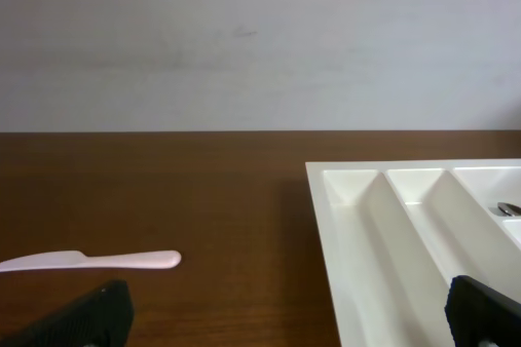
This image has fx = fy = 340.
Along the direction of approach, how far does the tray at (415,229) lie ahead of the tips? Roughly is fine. 19 cm
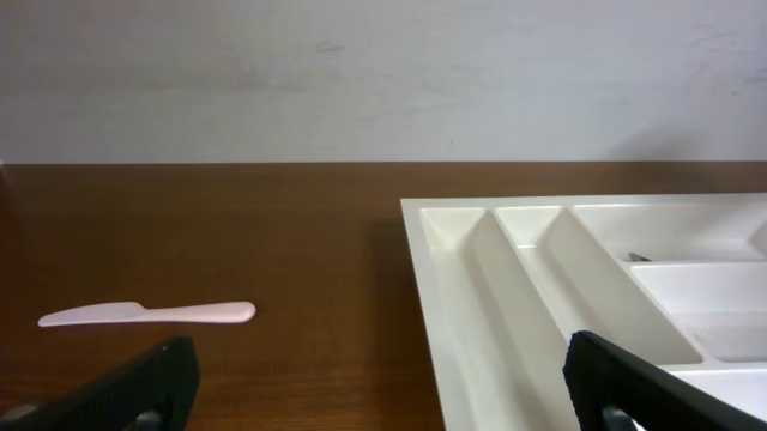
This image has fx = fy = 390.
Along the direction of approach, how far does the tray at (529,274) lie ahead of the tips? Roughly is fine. 19 cm
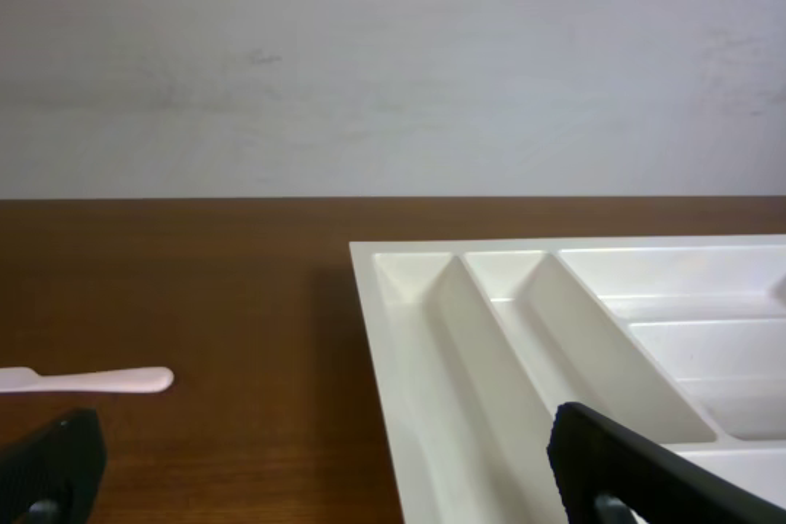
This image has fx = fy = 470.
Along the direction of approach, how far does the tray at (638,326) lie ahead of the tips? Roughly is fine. 21 cm
